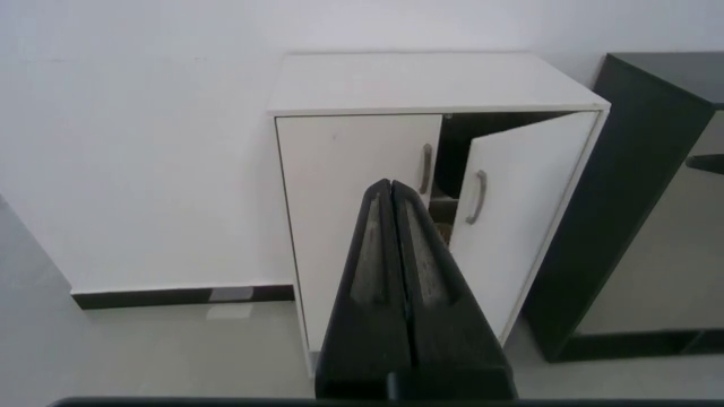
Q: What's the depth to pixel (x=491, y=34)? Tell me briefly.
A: Roughly 27.3 inches from the viewpoint.
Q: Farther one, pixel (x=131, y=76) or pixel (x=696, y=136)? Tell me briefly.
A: Farther: pixel (x=131, y=76)
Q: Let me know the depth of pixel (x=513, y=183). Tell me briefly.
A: About 24.2 inches from the camera.
